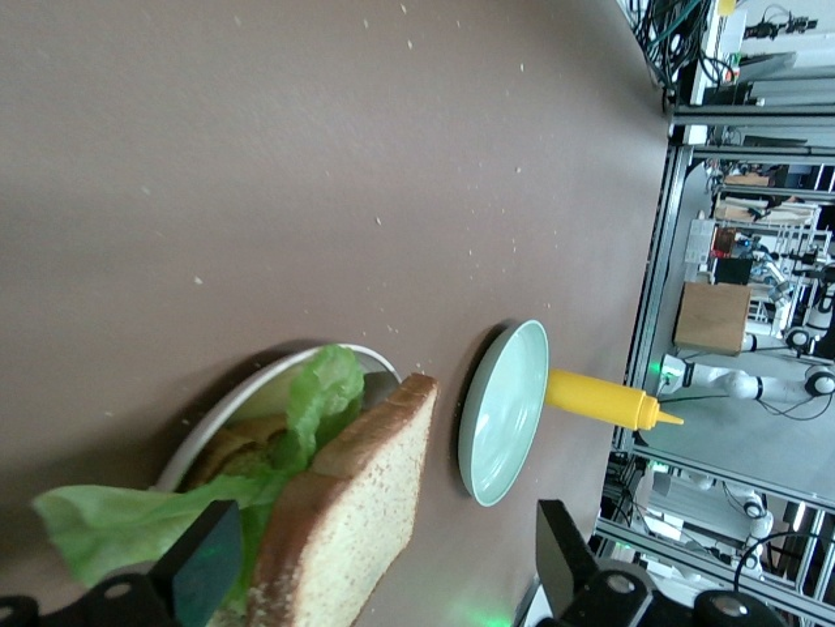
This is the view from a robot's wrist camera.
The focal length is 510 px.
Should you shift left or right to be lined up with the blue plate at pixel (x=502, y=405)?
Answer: right
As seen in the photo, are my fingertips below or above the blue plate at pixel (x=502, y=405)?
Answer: below
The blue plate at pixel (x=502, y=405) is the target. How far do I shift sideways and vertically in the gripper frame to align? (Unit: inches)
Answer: right: 4 inches, then down: 3 inches
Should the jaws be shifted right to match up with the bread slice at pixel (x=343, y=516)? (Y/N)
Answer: N
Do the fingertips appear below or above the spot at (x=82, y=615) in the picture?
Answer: above
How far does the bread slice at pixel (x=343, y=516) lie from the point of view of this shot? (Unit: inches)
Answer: about 8 inches
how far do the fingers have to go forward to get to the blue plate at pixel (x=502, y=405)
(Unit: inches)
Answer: about 16 inches
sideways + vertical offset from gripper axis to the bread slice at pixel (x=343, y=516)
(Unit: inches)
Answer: 1 inch to the left; 1 inch down
